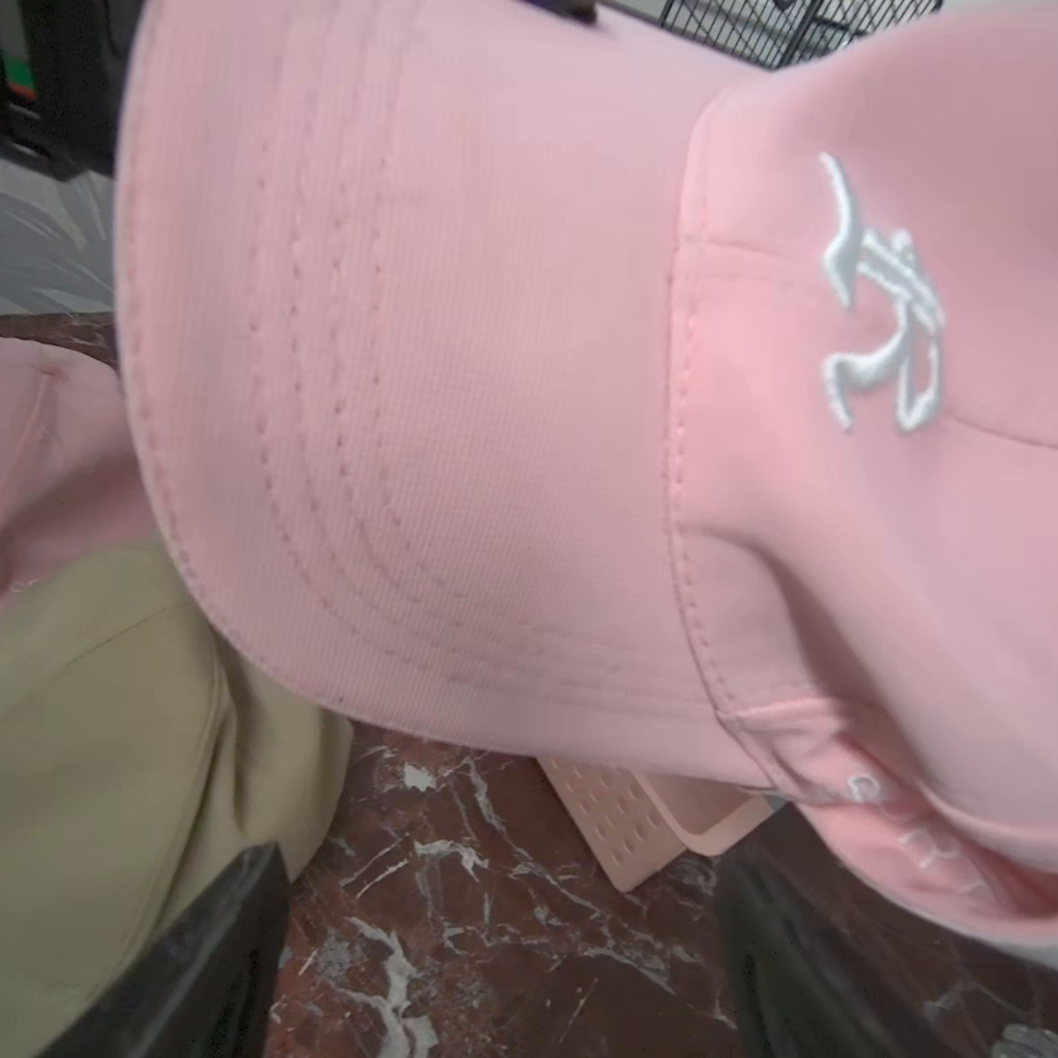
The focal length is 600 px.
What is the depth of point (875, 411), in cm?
8.9
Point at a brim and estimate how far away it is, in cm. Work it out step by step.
Pixel: (402, 178)
Edge pixels: (127, 392), (667, 392)
Span in pixels = 667 − 127 = 540 px
True span ≈ 7.6 cm
Depth = focal length × true span / span in pixels = 600 × 7.6 / 540 = 8.4 cm
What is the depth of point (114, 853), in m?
0.223
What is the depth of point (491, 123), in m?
0.085
